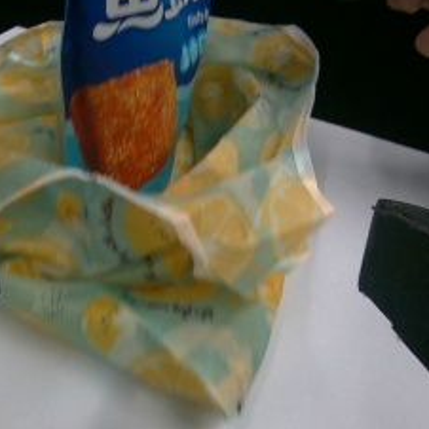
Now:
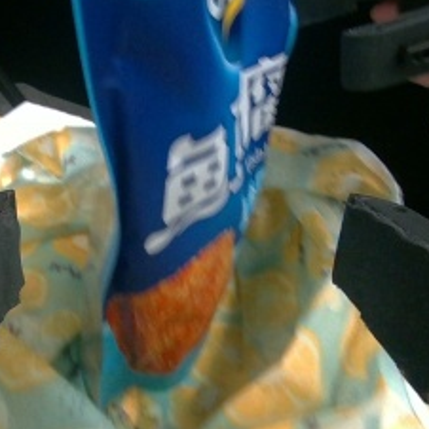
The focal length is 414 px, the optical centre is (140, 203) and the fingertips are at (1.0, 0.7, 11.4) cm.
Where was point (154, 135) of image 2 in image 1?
out of view
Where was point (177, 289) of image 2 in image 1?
[126, 97]
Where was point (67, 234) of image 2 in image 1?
[49, 112]
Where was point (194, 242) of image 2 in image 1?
[137, 50]
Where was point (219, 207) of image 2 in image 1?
[154, 24]
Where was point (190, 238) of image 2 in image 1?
[132, 44]
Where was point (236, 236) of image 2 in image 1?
[177, 74]
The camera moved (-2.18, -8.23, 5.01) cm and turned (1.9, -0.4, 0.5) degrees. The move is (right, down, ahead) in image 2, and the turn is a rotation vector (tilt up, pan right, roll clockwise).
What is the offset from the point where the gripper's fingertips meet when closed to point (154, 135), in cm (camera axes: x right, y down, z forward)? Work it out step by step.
Same point in image 1: out of view, so can't triangulate
Estimated depth ≈ 11.0 cm
Right of the camera = (x - centre x) * depth / focal length = (154 - 140) * 11.0 / 414 = 0.4 cm
Down from the camera = (y - centre y) * depth / focal length = (135 - 203) * 11.0 / 414 = -1.8 cm
Offset = (right, down, depth) - fingertips = (0.4, -1.8, 11.0) - (1.0, 0.7, 11.4) = (-0.6, -2.5, -0.4) cm
Between the fingers? no
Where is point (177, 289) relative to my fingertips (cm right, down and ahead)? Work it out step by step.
Same point in image 1: (126, 97)
Lens distortion: small
Without the rotation = (126, 97) rotated by (-1.9, 0.4, -0.5) degrees = (128, 112)
Disparity in y = 112 - 289 = -177 px
Pixels from centre = 112 - 203 = -91 px
Depth = (focal length * move down - pixels from centre * move ahead) / disparity = (414 * (-8.23) - (-91) * 5.01) / (-177) = (-3407.22 - (-455.91)) / (-177) = -2951.31 / (-177) = 16.7 cm
Right of the camera = (x - centre x) * depth / focal length = (177 - 140) * 16.7 / 414 = 1.5 cm
Down from the camera = (y - centre y) * depth / focal length = (289 - 203) * 16.7 / 414 = 3.5 cm
Offset = (right, down, depth) - fingertips = (1.5, 3.5, 16.7) - (1.0, 0.7, 11.4) = (0.5, 2.8, 5.3) cm
Between the fingers? no
